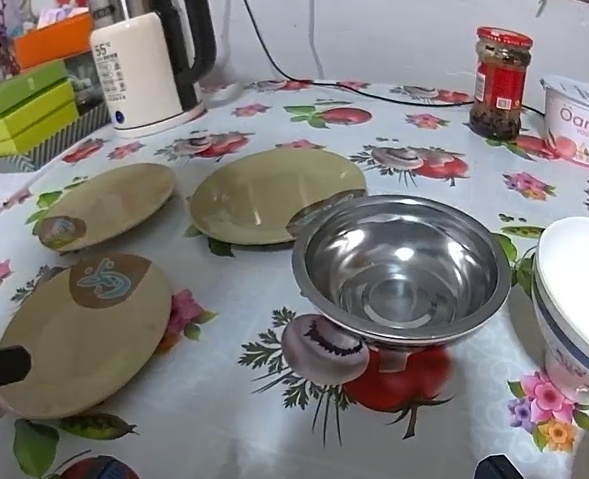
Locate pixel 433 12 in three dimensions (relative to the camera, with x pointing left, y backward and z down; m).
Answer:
(-0.230, -0.618, -0.409)

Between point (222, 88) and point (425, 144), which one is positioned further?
point (222, 88)

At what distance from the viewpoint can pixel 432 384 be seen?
20.9cm

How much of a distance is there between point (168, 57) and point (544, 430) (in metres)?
0.59

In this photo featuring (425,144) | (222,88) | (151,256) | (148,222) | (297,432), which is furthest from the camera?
(222,88)

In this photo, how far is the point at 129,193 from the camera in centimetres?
41.0

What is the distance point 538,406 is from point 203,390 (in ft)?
0.63

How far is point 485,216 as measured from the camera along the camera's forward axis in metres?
0.33

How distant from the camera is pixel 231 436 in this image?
0.20 meters

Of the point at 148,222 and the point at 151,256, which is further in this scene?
the point at 148,222

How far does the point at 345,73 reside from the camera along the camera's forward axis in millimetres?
751

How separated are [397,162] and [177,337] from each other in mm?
275

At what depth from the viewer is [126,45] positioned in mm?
490

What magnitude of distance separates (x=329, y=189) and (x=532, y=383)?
0.22m

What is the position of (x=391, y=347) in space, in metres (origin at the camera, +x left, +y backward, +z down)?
(-0.052, -0.212, 0.056)

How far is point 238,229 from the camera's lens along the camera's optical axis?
1.067 ft

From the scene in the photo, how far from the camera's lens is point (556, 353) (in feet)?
0.55

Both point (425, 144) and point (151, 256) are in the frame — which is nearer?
point (151, 256)

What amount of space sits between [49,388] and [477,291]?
0.924 feet

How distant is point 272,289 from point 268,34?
0.65 m

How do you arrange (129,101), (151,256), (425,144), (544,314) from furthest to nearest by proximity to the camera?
1. (129,101)
2. (425,144)
3. (151,256)
4. (544,314)

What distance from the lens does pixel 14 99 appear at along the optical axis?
0.54 meters

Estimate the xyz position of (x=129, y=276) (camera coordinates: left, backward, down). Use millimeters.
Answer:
(125, -299, 24)
